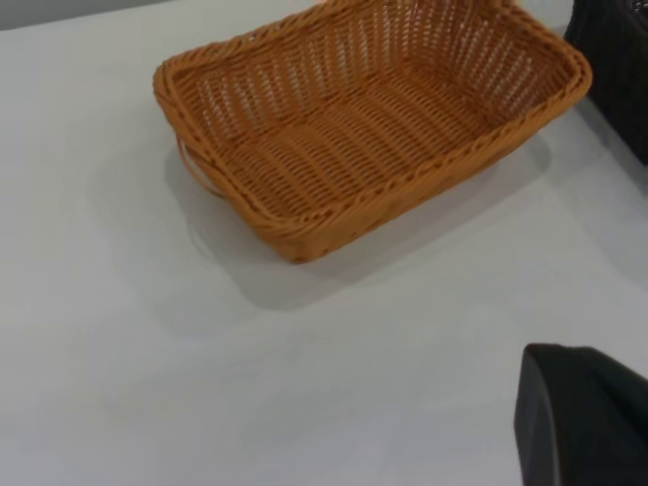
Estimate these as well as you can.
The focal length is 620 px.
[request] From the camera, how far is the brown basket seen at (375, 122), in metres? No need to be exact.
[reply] 0.52 m
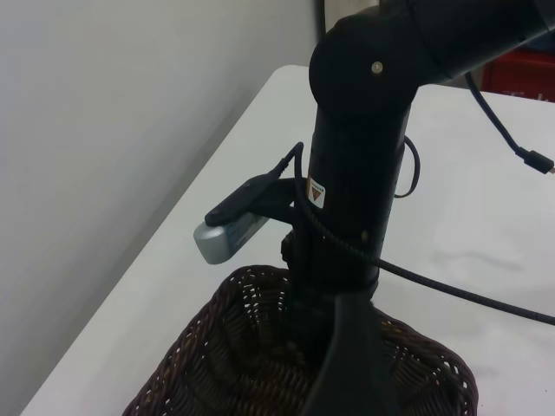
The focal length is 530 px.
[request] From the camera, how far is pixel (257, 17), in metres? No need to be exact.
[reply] 0.92 m
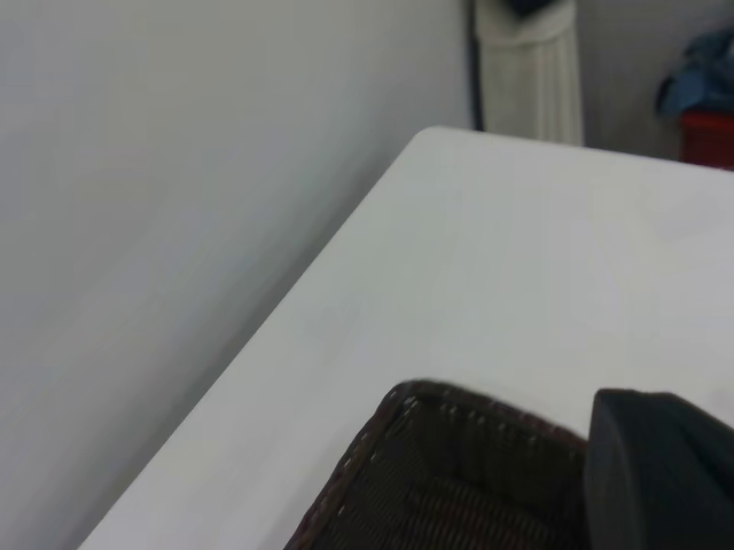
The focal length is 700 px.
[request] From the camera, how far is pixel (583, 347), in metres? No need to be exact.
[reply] 0.67 m
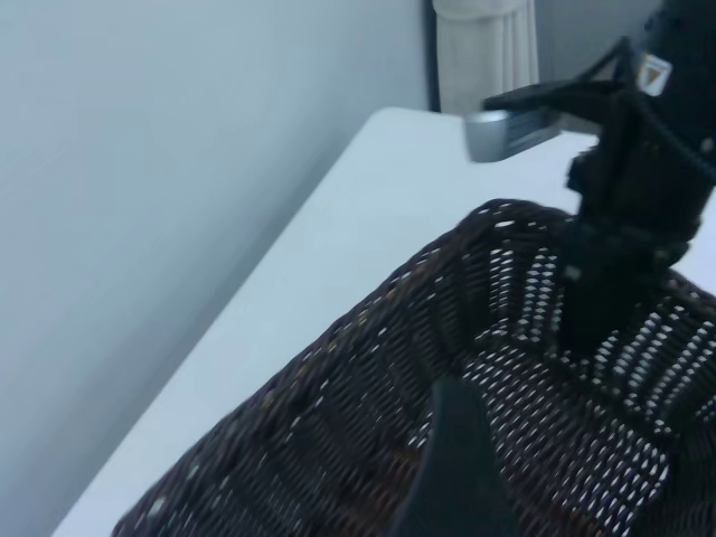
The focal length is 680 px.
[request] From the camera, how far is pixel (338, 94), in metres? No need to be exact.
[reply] 0.92 m
